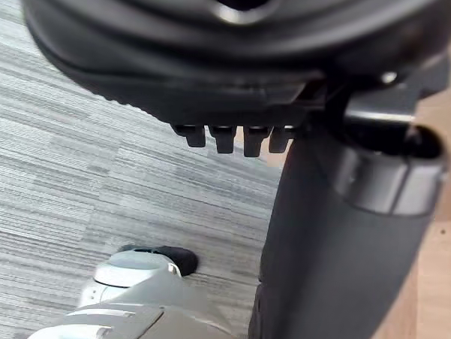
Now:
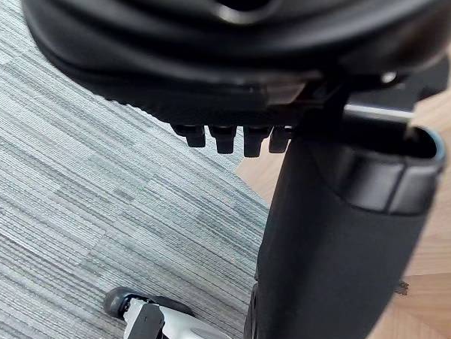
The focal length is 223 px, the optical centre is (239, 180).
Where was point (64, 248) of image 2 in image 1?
[62, 229]
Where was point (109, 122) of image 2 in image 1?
[55, 99]
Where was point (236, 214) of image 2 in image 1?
[211, 161]
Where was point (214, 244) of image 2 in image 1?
[198, 194]
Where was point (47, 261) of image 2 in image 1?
[52, 243]
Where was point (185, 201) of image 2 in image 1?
[159, 161]
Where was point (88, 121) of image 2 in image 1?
[34, 103]
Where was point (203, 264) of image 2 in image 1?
[193, 213]
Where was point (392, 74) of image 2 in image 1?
on the gripper
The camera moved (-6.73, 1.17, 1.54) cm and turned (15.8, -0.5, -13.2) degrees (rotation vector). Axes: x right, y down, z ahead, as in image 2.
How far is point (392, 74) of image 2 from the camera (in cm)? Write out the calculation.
Match in image 1: it moves with the camera, so can't triangulate
Depth ≈ 4.3 cm
